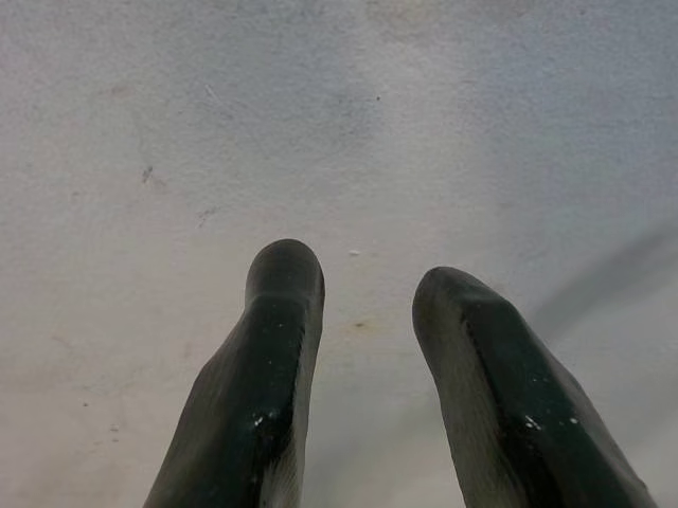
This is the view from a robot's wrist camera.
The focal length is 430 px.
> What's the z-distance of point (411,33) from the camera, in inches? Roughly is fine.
7 inches
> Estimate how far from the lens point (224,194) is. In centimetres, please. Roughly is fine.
22 centimetres
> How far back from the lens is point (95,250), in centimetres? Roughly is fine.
24 centimetres
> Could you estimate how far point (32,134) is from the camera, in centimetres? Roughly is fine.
19 centimetres
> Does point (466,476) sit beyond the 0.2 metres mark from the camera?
no
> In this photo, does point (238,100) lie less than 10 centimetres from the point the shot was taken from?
no
